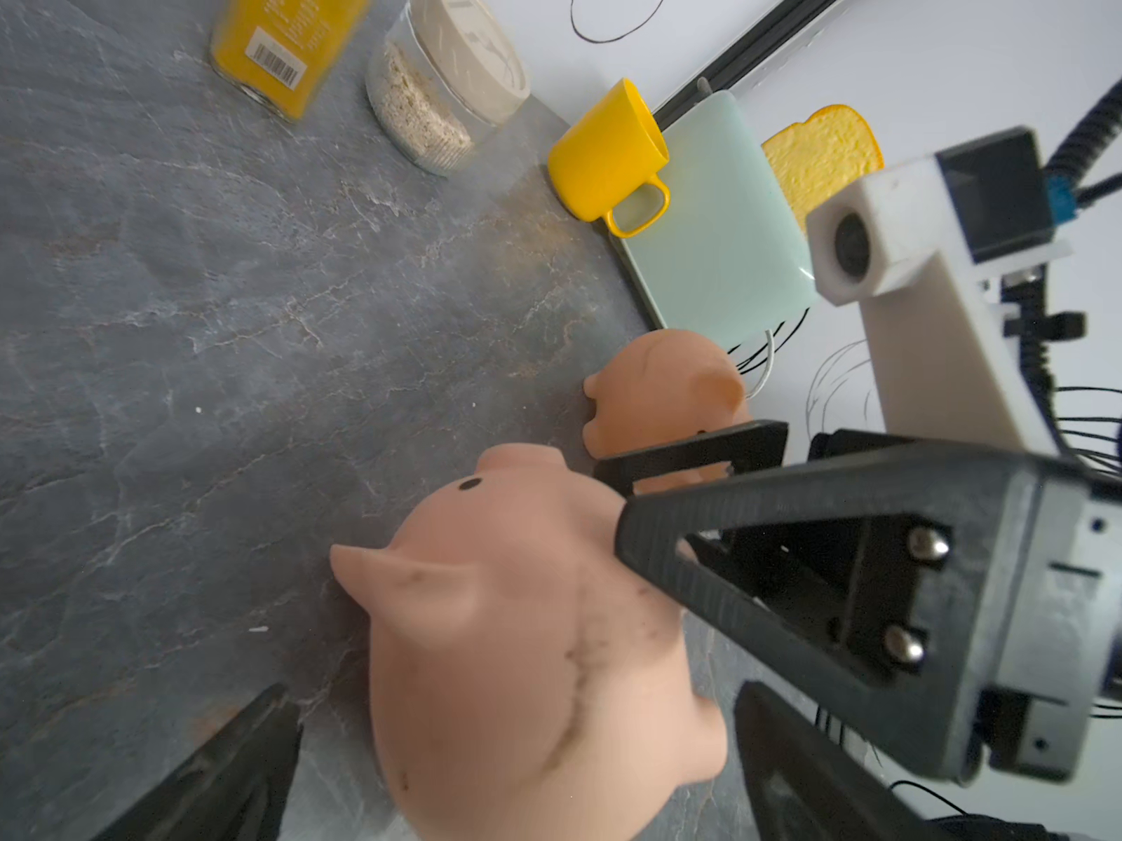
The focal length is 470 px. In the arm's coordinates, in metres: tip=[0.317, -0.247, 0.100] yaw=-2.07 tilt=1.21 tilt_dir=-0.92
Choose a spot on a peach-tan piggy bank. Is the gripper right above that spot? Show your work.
Peach-tan piggy bank: at (653, 392)
Spot straight below the gripper: (295, 710)
Error right in the picture ≈ 0.161 m
Error up in the picture ≈ 0.167 m
Picture right, in the arm's axes = (cos(yaw), sin(yaw)) = (cos(-2.07), sin(-2.07)) = (-0.479, -0.878)
Picture up, in the arm's axes = (-sin(yaw), cos(yaw)) = (0.878, -0.479)
Move = error right * picture right + error up * picture up = 0.161 * (-0.479, -0.878) + 0.167 * (0.878, -0.479) = (0.070, -0.221) m
Goal = tip + move = (0.317, -0.247) + (0.070, -0.221) = (0.387, -0.468) m
Length of the move = sqrt(0.070^2 + (-0.221)^2) = 0.232 m
Lined up (within 0.02 m)? 0.232 >= 0.02, so no
